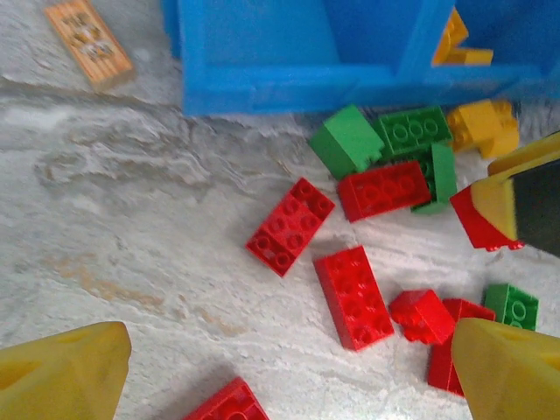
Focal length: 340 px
**In the eye-in-hand camera, how far vertically is the open-bottomed red plastic brick at (234, 402) from the gripper's approach line, in millimetres?**
Down: 107 millimetres.

**Horizontal alignment with the red lego at (359, 311) requires moving which way, left or right?**
Right.

**I need the approach-axis distance from the fingertips to the open-bottomed red plastic brick at (234, 402). (Unit: millimetres)**
56 millimetres.

**aim check on the studded red plastic brick at (376, 192), tolerance 30 millimetres
Answer yes or no.**
No.

